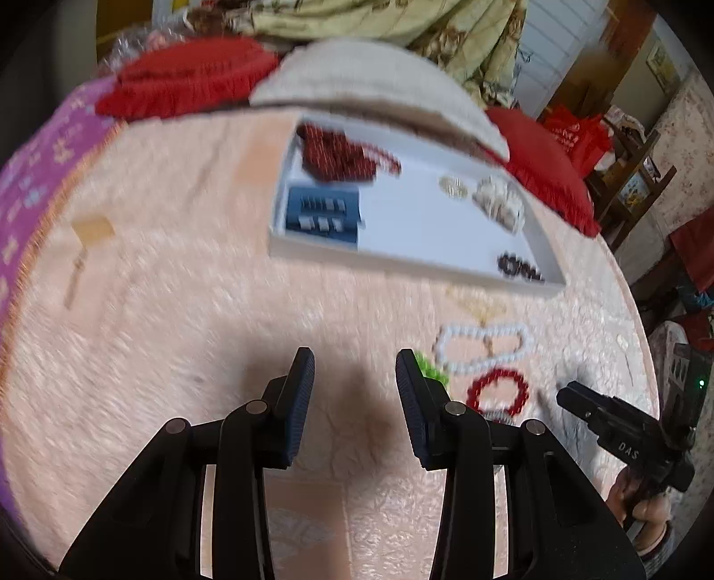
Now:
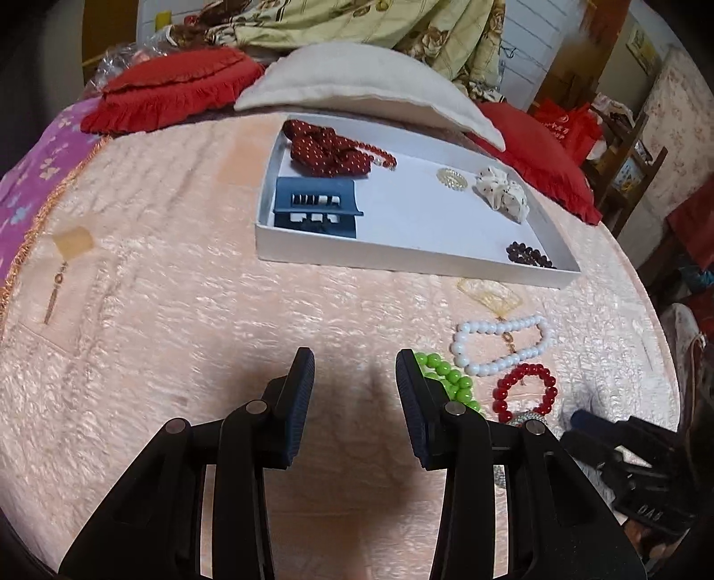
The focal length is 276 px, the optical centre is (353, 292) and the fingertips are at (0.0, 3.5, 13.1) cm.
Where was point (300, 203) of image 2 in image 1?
[309, 209]
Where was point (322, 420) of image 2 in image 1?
[318, 404]
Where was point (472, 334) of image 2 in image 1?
[454, 337]
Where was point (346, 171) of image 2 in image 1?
[352, 177]
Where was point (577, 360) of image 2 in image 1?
[554, 368]
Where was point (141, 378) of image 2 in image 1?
[162, 359]
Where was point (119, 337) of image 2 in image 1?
[141, 322]
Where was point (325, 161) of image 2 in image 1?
[334, 166]
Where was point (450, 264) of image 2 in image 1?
[441, 270]
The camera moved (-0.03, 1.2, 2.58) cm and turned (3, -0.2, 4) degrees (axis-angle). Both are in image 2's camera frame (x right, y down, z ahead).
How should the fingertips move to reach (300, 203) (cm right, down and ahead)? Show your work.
Match in image 1: (309, 209)
Lens distortion: small
Corrected for the turn = (309, 209) rotated by (-3, 0.2, -4) degrees = (305, 228)
Disparity in y = 228 - 203 = 25 px
Pixels from centre = 228 - 292 = -64 px
Depth = (focal length × move down - pixels from centre × move ahead) / disparity = (276 × 1.2 - (-64) × 2.58) / 25 = (331.2 - (-165.12)) / 25 = 496.32 / 25 = 19.9 cm
Right of the camera ≈ -4.0 cm
Down from the camera ≈ -6.7 cm
Offset = (right, down, depth) - fingertips = (-4.0, -6.7, 19.9) - (0.0, 3.5, 13.1) = (-4.0, -10.2, 6.8) cm
Would the fingertips close on that exact spot? no
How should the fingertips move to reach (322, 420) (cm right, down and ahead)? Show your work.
Match in image 1: (318, 404)
Lens distortion: small
Corrected for the turn = (318, 404) rotated by (-3, 0.2, -4) degrees = (327, 423)
Disparity in x = 327 - 322 = 5 px, too small to triangulate
Depth by eye ≈ 13.6 cm
Right of the camera ≈ -1.6 cm
Down from the camera ≈ 6.9 cm
Offset = (right, down, depth) - fingertips = (-1.6, 6.9, 13.6) - (0.0, 3.5, 13.1) = (-1.6, 3.4, 0.5) cm
Would the fingertips close on that exact spot? no
